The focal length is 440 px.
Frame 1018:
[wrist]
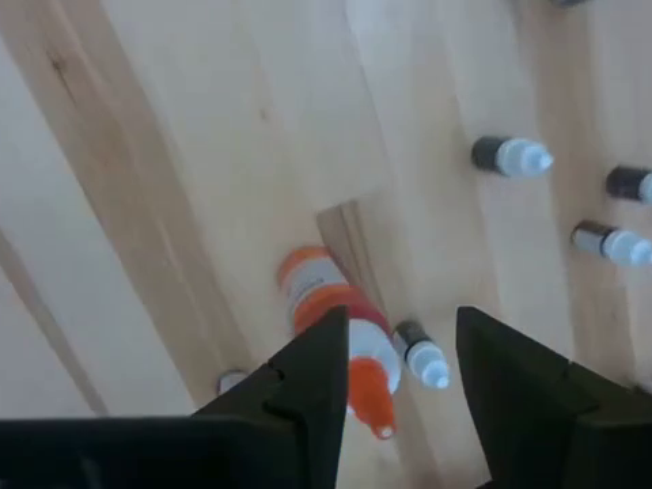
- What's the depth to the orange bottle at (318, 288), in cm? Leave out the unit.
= 16.8
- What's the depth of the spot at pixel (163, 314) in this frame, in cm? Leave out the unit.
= 21.9
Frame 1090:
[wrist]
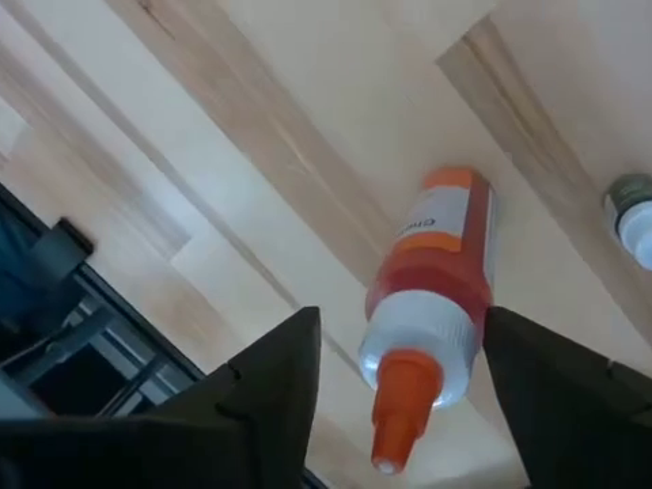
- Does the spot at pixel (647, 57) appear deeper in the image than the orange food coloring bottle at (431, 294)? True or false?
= True.
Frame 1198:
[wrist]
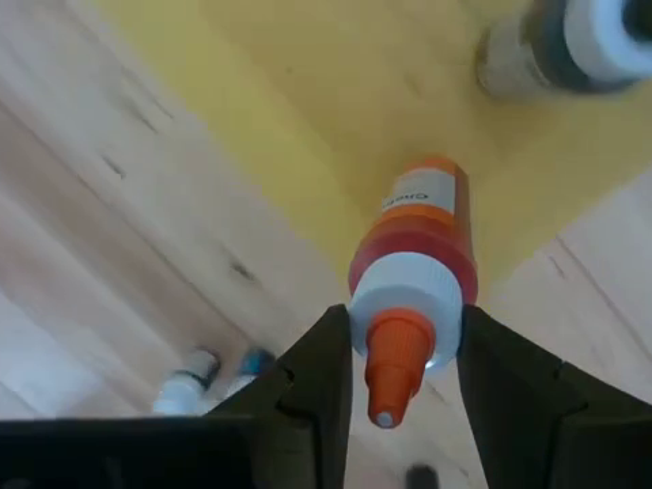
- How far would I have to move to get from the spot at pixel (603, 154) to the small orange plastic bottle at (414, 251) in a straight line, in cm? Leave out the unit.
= 13.7
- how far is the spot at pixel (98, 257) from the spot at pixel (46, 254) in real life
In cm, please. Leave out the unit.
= 2.6
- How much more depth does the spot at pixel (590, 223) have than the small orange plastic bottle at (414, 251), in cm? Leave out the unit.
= 9.0
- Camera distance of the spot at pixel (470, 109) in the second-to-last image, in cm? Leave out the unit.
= 16.0
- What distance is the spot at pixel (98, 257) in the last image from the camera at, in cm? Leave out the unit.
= 22.6
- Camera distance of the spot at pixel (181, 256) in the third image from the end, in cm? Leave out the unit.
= 21.3
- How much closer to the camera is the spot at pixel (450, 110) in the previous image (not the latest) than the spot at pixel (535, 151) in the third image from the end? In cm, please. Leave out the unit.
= 2.6
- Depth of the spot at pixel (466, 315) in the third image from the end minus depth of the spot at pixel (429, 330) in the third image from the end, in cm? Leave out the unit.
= -15.1
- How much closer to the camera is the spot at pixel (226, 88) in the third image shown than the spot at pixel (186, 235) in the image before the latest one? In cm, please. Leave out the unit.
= 4.6
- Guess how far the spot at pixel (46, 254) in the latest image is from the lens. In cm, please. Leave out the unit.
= 22.8
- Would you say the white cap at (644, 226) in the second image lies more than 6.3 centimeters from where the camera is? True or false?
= True.
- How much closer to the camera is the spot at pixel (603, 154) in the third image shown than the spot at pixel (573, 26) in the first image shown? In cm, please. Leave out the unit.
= 3.1
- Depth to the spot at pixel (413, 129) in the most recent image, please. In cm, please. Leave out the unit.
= 19.3
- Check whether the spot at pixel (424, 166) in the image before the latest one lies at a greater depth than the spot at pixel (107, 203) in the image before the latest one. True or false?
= False.
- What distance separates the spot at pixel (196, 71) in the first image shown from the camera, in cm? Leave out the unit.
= 19.4
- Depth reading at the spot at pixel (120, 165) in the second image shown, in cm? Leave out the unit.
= 23.4
